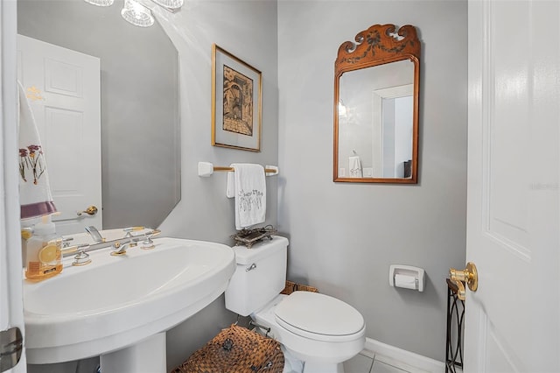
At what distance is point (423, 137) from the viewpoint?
4.95ft

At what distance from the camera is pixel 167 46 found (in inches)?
46.8

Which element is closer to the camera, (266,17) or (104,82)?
(104,82)

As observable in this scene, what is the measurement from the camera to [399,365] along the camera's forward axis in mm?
1573

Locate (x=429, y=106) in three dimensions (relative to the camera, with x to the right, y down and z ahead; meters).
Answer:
(0.90, -0.48, 1.49)

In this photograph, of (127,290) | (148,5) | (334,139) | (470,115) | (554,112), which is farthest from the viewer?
(334,139)

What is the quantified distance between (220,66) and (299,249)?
1.40 meters

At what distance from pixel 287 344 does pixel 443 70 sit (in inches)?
68.8

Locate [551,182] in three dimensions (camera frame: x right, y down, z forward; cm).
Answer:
(36, -1, 33)

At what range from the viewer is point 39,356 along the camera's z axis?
0.47m

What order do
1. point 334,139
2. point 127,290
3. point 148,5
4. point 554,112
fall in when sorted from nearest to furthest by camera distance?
point 554,112, point 127,290, point 148,5, point 334,139

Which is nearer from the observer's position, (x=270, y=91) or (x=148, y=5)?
(x=148, y=5)

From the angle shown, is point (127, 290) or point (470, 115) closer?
point (470, 115)

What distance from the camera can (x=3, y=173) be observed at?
0.33 m

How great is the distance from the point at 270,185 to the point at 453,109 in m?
1.27

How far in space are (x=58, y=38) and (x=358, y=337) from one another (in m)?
1.68

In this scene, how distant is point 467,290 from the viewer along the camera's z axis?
0.69 m

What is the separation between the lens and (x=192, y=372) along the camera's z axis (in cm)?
104

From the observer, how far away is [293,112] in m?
1.96

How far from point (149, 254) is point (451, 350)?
1.68 m

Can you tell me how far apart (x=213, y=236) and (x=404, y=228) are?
3.90ft

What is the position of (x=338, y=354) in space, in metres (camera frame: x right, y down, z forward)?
(0.27, 0.77, 1.13)

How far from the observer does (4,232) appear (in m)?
0.33
